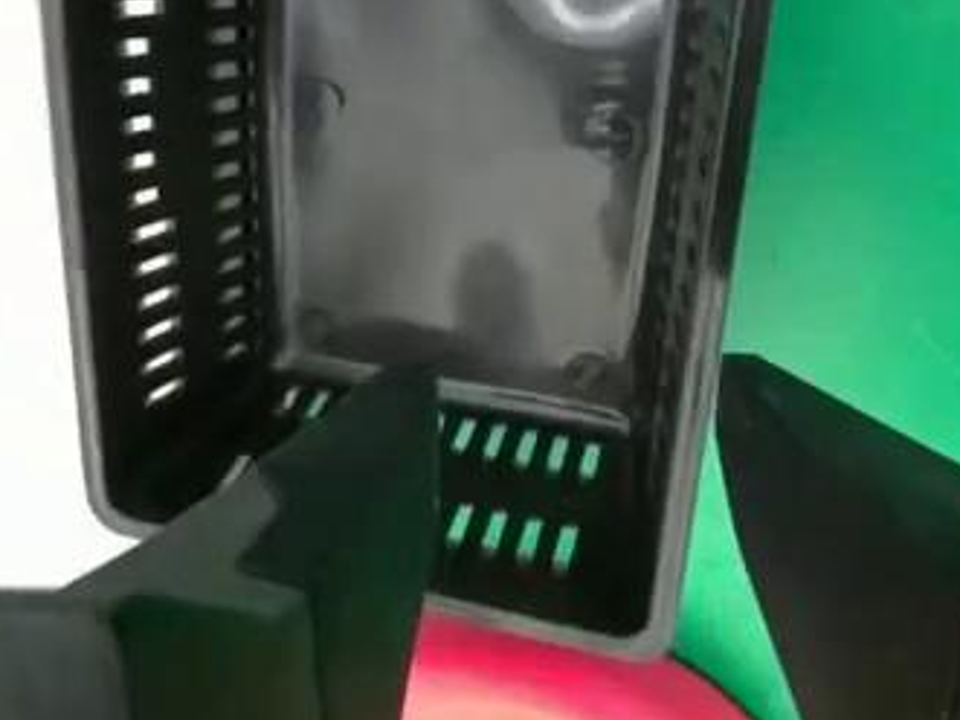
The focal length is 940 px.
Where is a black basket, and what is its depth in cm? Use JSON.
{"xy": [421, 181], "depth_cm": 20.1}
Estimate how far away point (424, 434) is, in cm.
8.9
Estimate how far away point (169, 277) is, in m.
0.18
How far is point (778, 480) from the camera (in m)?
0.09
